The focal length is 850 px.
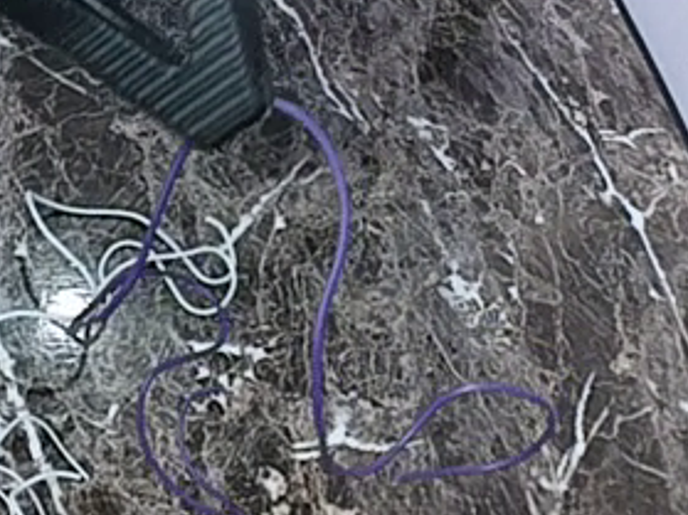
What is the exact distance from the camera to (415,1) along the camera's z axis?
0.590 m

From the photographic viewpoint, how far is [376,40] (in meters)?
0.555

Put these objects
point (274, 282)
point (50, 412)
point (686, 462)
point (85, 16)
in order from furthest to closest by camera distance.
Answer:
point (686, 462)
point (274, 282)
point (50, 412)
point (85, 16)

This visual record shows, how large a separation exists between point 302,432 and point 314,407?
0.049 feet

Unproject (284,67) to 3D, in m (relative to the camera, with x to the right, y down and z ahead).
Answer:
(-0.036, -0.118, 0.515)

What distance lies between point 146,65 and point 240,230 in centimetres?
31.2

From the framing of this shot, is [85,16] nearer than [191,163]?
Yes

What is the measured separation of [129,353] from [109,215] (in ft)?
0.253

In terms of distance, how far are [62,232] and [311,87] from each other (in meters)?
0.185

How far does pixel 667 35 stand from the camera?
67.4cm

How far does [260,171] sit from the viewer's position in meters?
0.471

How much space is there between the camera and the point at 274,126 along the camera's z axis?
0.489 meters

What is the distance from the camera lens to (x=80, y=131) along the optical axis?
1.449 ft

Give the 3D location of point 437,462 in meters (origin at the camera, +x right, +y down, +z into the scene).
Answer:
(0.049, 0.105, 0.425)

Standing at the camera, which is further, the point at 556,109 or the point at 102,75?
the point at 556,109

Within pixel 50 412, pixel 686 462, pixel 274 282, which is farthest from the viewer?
pixel 686 462

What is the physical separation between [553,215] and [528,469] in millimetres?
171

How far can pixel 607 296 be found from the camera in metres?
0.519

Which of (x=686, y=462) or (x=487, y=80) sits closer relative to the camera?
(x=686, y=462)

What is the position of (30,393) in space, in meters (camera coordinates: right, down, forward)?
(-0.142, 0.065, 0.367)

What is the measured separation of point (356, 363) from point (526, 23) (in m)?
0.325

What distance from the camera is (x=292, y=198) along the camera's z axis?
469mm

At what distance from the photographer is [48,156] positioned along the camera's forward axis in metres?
0.427
